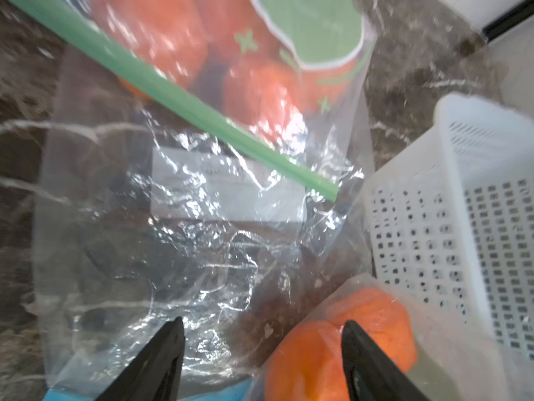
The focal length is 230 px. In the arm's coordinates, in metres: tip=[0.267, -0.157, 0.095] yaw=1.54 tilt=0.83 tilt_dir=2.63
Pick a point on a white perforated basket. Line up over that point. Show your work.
White perforated basket: at (497, 229)
Going straight down, the gripper lands at: (207, 303)
Error right in the image ~ 0.363 m
Error up in the image ~ 0.065 m
Image right, in the arm's axes = (cos(yaw), sin(yaw)) = (cos(1.54), sin(1.54)) = (0.031, 1.000)
Image up, in the arm's axes = (-sin(yaw), cos(yaw)) = (-1.000, 0.031)
Move = error right * image right + error up * image up = 0.363 * (0.031, 1.000) + 0.065 * (-1.000, 0.031) = (-0.054, 0.365) m
Target = tip + move = (0.267, -0.157) + (-0.054, 0.365) = (0.213, 0.208) m
Length of the move = sqrt((-0.054)**2 + 0.365**2) = 0.369 m
Lined up to begin with (within 0.02 m)? 0.369 >= 0.02, so no
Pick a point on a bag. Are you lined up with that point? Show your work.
Bag: at (174, 229)
Going straight down, the gripper lands at: (207, 303)
Error right in the image ~ -0.028 m
Error up in the image ~ 0.050 m
Image right, in the arm's axes = (cos(yaw), sin(yaw)) = (cos(1.54), sin(1.54)) = (0.031, 1.000)
Image up, in the arm's axes = (-sin(yaw), cos(yaw)) = (-1.000, 0.031)
Move = error right * image right + error up * image up = -0.028 * (0.031, 1.000) + 0.050 * (-1.000, 0.031) = (-0.051, -0.026) m
Target = tip + move = (0.267, -0.157) + (-0.051, -0.026) = (0.216, -0.183) m
Length of the move = sqrt((-0.051)**2 + (-0.026)**2) = 0.057 m
Lined up (within 0.02 m)? 0.057 >= 0.02, so no
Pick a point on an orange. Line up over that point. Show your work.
Orange: at (156, 27)
Going straight down, the gripper lands at: (207, 303)
Error right in the image ~ -0.051 m
Error up in the image ~ 0.129 m
Image right, in the arm's axes = (cos(yaw), sin(yaw)) = (cos(1.54), sin(1.54)) = (0.031, 1.000)
Image up, in the arm's axes = (-sin(yaw), cos(yaw)) = (-1.000, 0.031)
Move = error right * image right + error up * image up = -0.051 * (0.031, 1.000) + 0.129 * (-1.000, 0.031) = (-0.131, -0.047) m
Target = tip + move = (0.267, -0.157) + (-0.131, -0.047) = (0.136, -0.204) m
Length of the move = sqrt((-0.131)**2 + (-0.047)**2) = 0.139 m
Lined up to begin with (within 0.02 m)? 0.139 >= 0.02, so no
